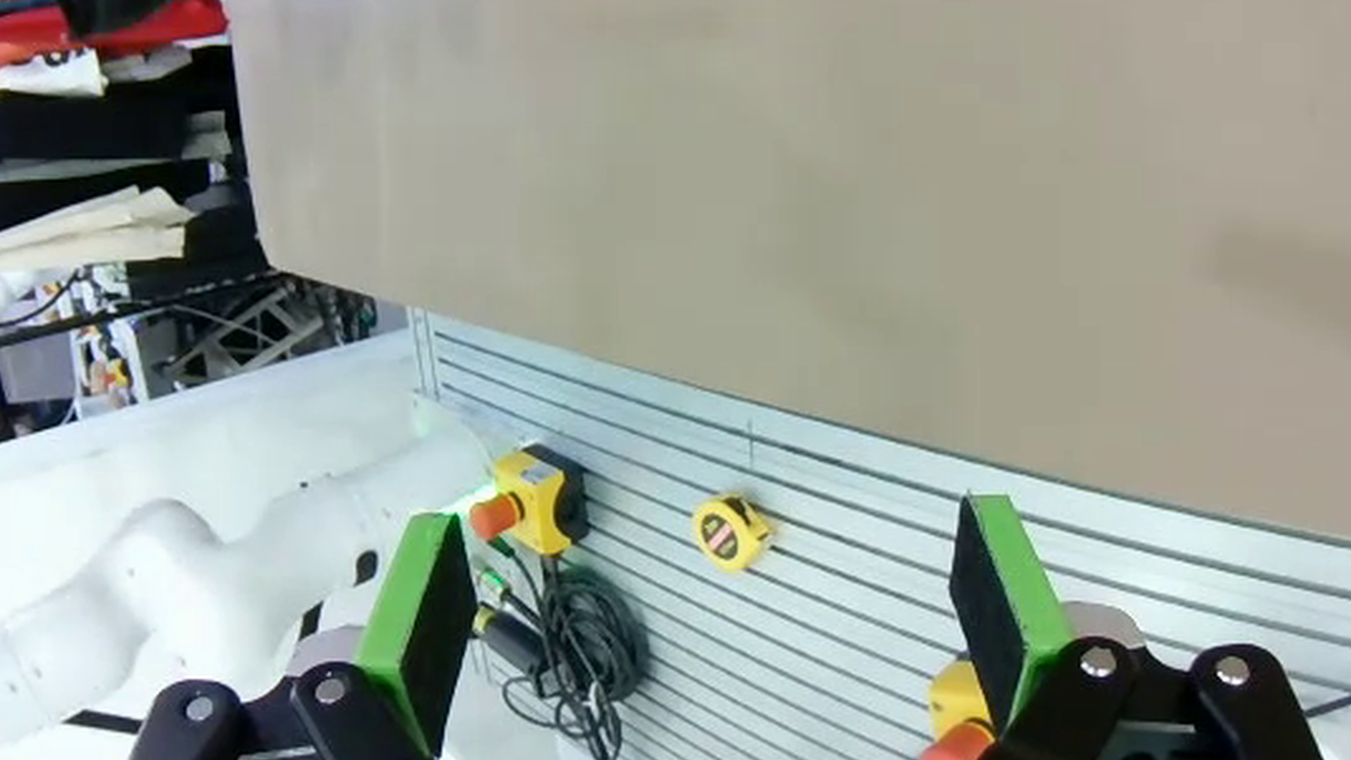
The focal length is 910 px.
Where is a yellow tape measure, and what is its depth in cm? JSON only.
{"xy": [733, 534], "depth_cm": 68.5}
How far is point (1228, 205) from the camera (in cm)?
28.3
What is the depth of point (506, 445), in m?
0.931
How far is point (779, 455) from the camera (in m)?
0.659
